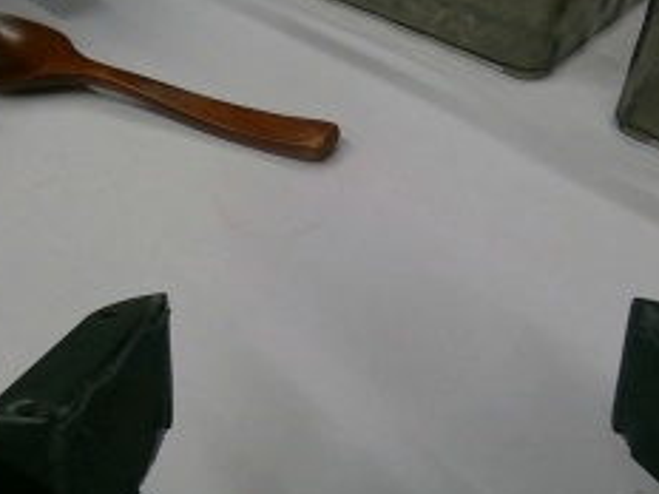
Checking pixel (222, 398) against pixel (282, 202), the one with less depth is pixel (222, 398).
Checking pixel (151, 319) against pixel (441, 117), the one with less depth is pixel (151, 319).
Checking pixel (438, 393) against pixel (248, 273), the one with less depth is pixel (438, 393).
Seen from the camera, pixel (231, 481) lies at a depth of 132 mm.
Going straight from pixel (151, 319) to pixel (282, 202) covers 108 mm.
